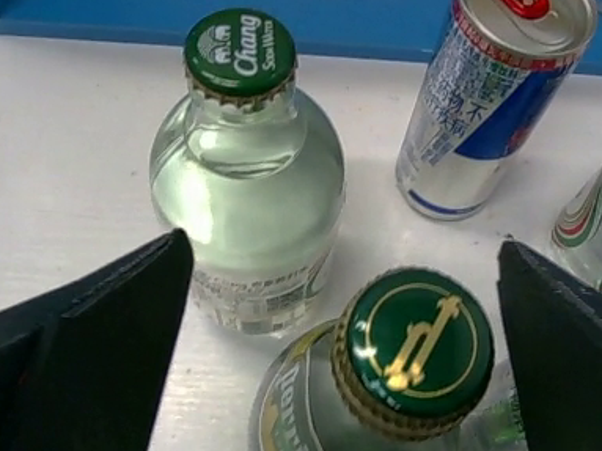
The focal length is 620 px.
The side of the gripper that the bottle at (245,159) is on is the left.
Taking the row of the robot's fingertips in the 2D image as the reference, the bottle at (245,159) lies above it.
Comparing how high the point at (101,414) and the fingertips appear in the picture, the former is lower.
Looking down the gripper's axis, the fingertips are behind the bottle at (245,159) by 27 mm.
